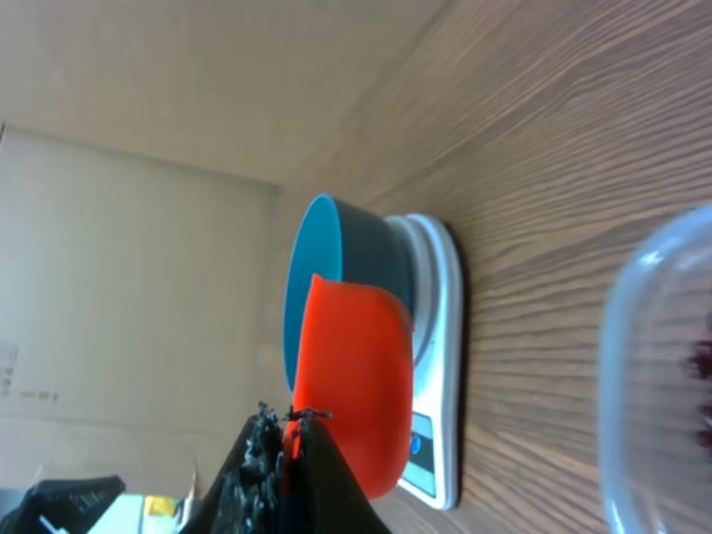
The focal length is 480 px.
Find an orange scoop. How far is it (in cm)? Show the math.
Position in the image: (353, 373)
Edges: (296, 384), (411, 389)
Size in the image = sqrt((411 - 296)^2 + (389 - 384)^2) = 115 px
Real size: about 3.0 cm
Distance = focal length * real size / size in the image = 480 * 3.0 / 115 = 12.5 cm
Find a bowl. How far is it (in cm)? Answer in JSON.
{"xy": [663, 497], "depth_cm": 13.7}
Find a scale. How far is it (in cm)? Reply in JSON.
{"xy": [429, 476], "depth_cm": 33.6}
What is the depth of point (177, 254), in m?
1.123
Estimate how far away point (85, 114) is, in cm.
86.5
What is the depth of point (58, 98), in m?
0.812
